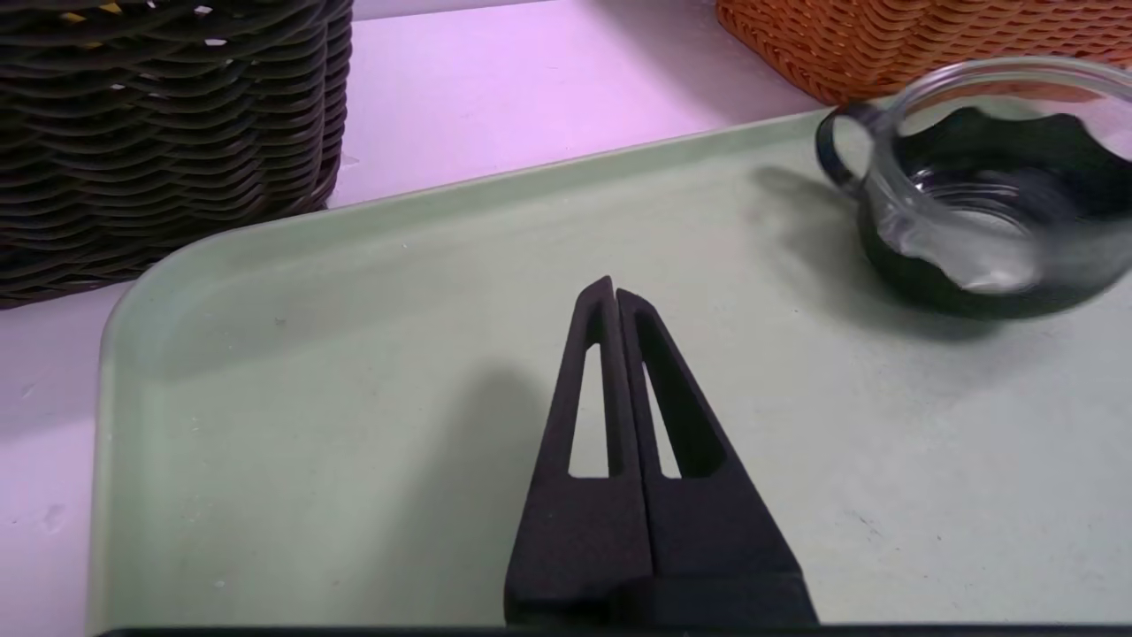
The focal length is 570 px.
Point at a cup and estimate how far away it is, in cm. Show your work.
Position in the image: (992, 193)
Edge pixels: (974, 62), (974, 317)
Span in pixels = 317 − 62 = 255 px
Physical span ≈ 7.9 cm
Distance = focal length × physical span / span in pixels = 570 × 7.9 / 255 = 17.7 cm
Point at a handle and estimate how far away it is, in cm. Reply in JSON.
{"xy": [859, 111], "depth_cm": 19.2}
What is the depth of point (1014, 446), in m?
0.16
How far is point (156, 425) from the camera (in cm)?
14.2
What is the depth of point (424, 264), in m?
0.19
